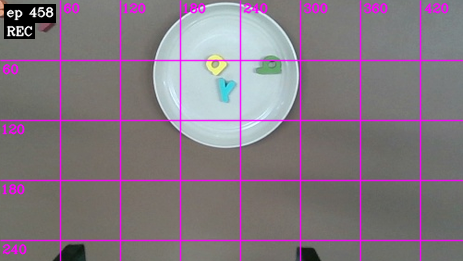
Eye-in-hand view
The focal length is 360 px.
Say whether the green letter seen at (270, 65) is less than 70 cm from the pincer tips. Yes.
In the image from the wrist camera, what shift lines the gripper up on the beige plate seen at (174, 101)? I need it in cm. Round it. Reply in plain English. To aim the arm at the beige plate seen at (174, 101), jog it 5 cm left and 5 cm up.
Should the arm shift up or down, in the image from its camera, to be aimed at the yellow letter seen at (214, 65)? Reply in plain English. To be aimed dead at the yellow letter seen at (214, 65), I should move in my camera view up.
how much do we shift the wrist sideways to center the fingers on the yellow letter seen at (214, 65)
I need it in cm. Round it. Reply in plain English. The lateral offset of the yellow letter seen at (214, 65) from the gripper fingertips is 1 cm right.
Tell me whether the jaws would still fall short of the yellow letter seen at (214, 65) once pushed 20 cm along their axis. Yes.
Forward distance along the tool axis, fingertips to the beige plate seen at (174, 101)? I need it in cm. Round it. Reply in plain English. For the fingertips to be even with the beige plate seen at (174, 101), the arm must advance 36 cm.
